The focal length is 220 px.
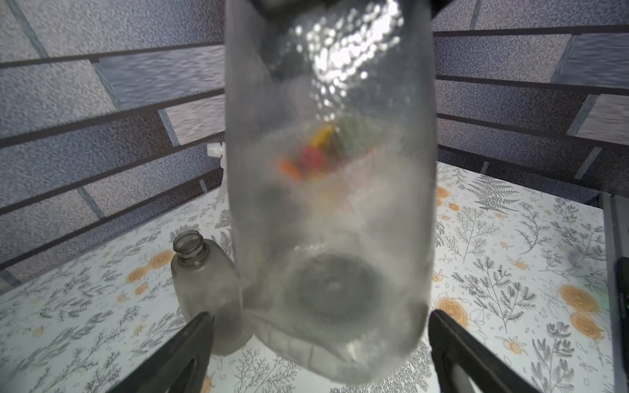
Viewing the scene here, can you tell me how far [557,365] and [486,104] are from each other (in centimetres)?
51.7

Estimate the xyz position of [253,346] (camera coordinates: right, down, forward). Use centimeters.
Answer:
(-8.2, 18.2, 28.2)

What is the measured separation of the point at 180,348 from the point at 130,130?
1.761ft

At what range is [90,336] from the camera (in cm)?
30.6

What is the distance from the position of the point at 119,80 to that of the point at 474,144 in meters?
0.830

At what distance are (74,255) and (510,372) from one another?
26.61 inches

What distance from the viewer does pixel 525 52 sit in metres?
0.470

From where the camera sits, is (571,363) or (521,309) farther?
(521,309)

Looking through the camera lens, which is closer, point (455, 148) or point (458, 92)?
point (458, 92)

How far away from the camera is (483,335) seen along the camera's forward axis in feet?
0.918

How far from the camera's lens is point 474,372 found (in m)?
0.067

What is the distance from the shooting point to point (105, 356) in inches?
11.21

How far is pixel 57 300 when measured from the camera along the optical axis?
1.154 ft

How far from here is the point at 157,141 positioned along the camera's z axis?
0.491 meters

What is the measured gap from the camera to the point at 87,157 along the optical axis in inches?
16.45

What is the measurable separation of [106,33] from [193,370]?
0.551 m

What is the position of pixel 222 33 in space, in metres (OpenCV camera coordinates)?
(-0.223, -0.354, 0.514)

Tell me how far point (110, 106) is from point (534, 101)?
88.0 cm

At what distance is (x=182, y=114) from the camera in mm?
510

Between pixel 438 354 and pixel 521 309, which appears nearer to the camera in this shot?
pixel 438 354

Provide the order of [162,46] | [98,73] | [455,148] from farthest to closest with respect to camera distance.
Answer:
1. [455,148]
2. [162,46]
3. [98,73]

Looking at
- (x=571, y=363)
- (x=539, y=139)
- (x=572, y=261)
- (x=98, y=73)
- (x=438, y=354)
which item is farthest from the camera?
(x=539, y=139)

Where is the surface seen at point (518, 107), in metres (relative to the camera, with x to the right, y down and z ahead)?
(0.466, -0.191, 0.514)
